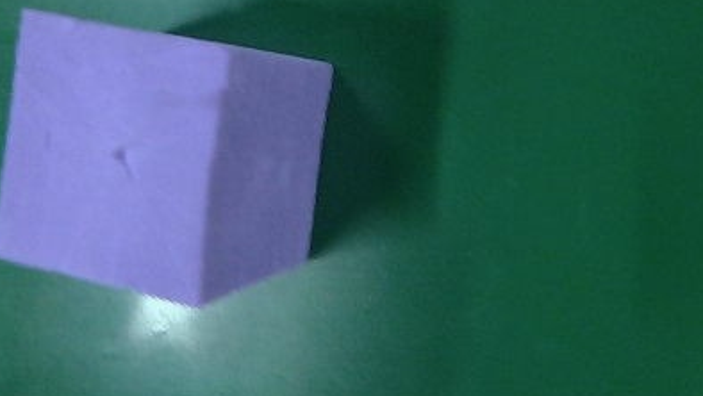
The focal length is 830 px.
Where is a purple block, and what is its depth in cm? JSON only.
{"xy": [163, 156], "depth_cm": 19.5}
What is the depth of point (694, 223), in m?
0.214
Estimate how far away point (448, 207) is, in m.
0.233
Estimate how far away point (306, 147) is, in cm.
23.5
